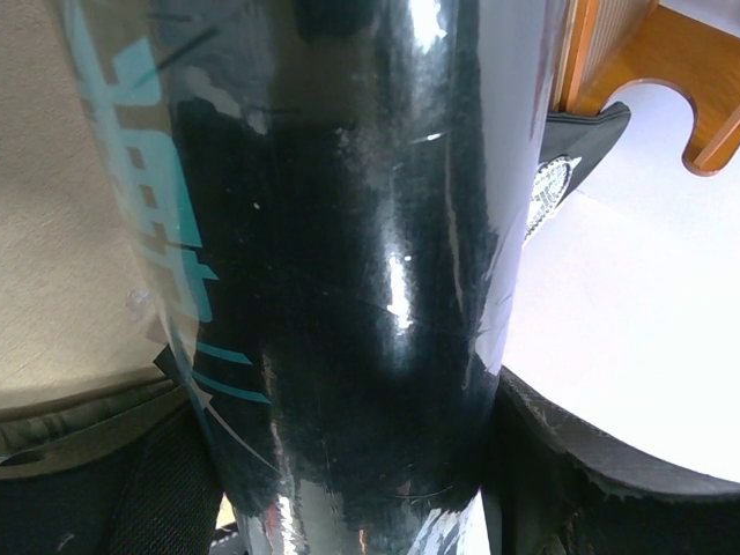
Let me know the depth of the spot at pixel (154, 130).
6.3 centimeters

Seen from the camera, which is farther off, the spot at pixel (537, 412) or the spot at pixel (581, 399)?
The spot at pixel (581, 399)

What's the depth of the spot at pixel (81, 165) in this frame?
15.1 centimeters

